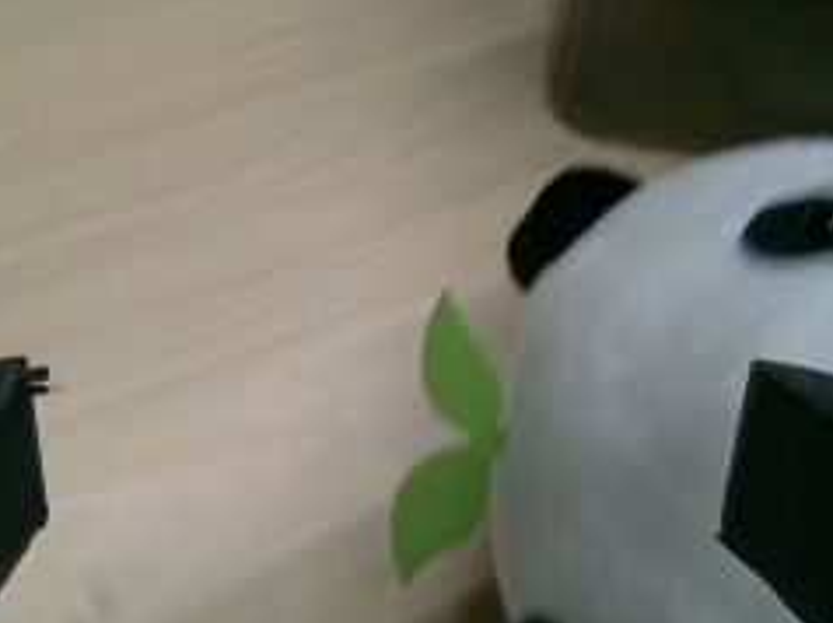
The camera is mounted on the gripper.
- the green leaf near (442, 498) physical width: 1.8 centimeters.
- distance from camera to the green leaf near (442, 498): 16.3 centimeters.
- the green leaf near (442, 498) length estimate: 2.7 centimeters.
